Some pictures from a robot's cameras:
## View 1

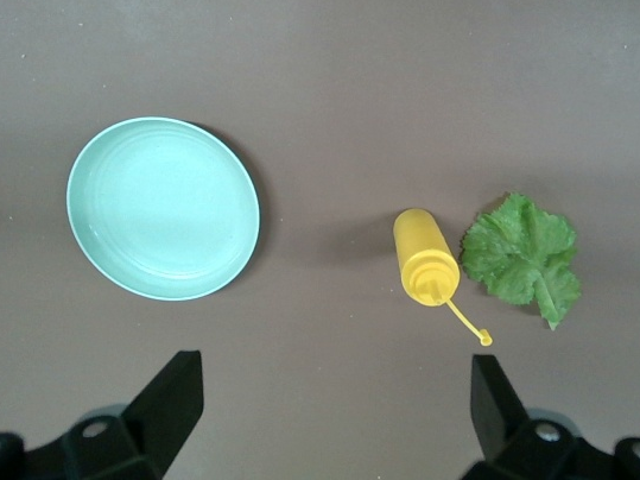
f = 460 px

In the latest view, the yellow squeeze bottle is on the right.
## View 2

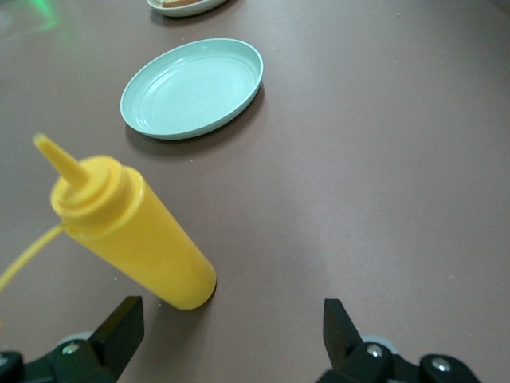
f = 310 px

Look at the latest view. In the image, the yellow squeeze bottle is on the left.
